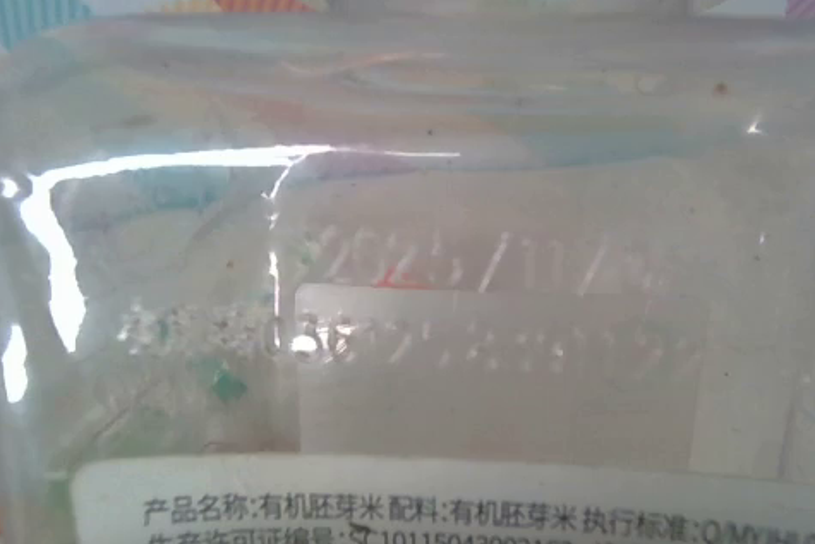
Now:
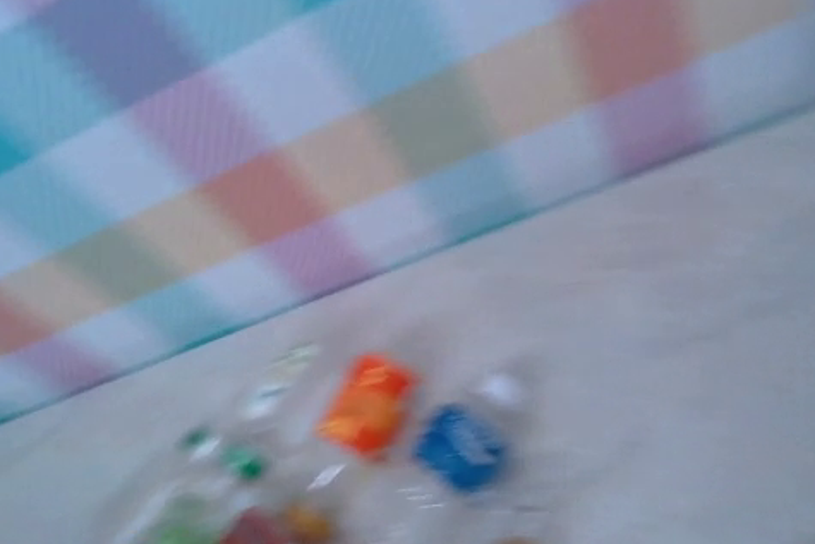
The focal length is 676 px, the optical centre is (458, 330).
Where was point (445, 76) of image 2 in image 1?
out of view
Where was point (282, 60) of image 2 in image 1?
out of view
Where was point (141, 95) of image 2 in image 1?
out of view
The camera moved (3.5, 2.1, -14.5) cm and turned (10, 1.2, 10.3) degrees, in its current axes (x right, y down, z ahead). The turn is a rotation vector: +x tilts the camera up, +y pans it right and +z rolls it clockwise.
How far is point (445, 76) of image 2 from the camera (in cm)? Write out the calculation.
In image 1: out of view, so can't triangulate
Estimated depth: about 54.5 cm
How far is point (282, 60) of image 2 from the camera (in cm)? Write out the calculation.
In image 1: out of view, so can't triangulate
Estimated depth: about 52.1 cm
